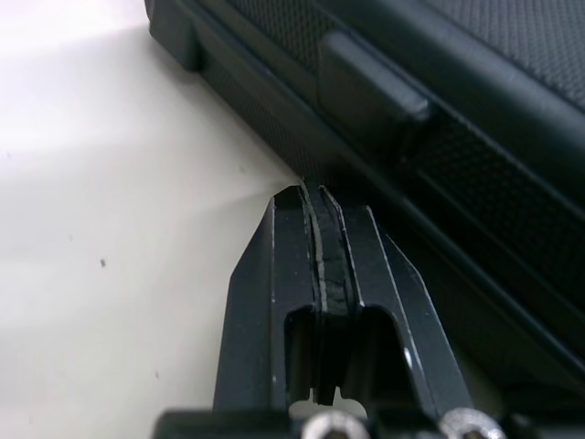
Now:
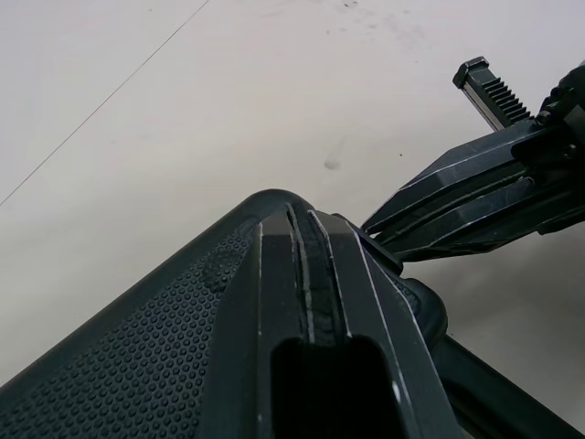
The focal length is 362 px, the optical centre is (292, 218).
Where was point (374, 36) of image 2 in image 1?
out of view
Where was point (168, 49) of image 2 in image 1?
out of view
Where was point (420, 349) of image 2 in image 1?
on the gripper
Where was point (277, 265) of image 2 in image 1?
on the gripper
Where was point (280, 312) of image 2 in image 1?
on the gripper
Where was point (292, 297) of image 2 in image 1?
on the gripper
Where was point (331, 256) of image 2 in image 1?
on the gripper
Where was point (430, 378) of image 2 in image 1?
on the gripper
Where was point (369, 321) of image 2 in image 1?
on the gripper
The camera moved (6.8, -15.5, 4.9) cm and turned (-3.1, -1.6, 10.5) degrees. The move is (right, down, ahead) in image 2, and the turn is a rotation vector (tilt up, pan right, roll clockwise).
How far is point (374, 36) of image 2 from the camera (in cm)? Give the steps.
Match in image 1: out of view, so can't triangulate
Depth by eye: about 24.0 cm
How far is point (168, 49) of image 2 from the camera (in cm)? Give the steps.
Match in image 1: out of view, so can't triangulate
Depth by eye: about 24.4 cm
